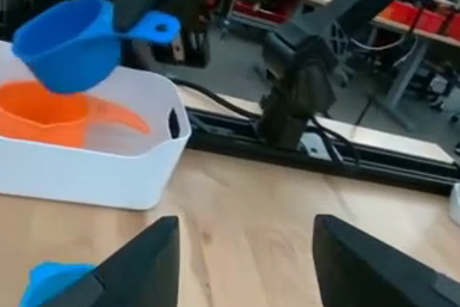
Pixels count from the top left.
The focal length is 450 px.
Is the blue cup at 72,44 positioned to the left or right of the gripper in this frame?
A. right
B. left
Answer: B
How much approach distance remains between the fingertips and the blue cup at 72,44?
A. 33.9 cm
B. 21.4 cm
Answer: B
